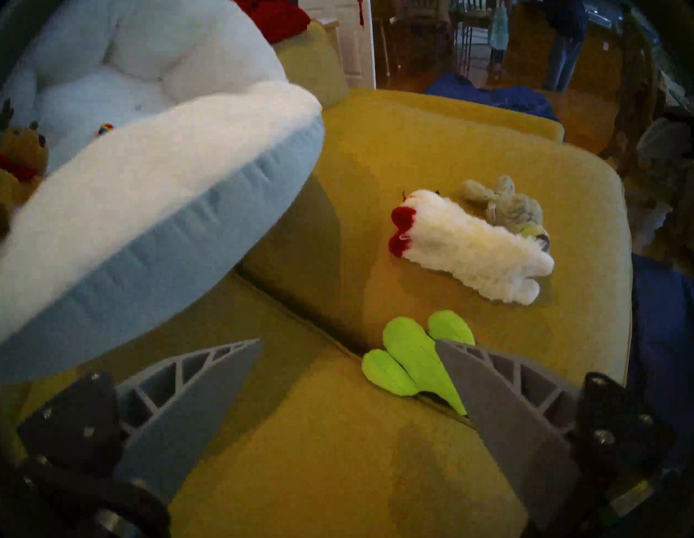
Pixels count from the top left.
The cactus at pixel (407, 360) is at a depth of 236 mm.
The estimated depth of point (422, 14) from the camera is 2191 mm.
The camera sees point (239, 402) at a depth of 226 mm.
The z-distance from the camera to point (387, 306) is 285 mm.
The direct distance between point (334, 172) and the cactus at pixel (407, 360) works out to 305 mm.
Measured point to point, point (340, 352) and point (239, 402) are 106 mm apart.
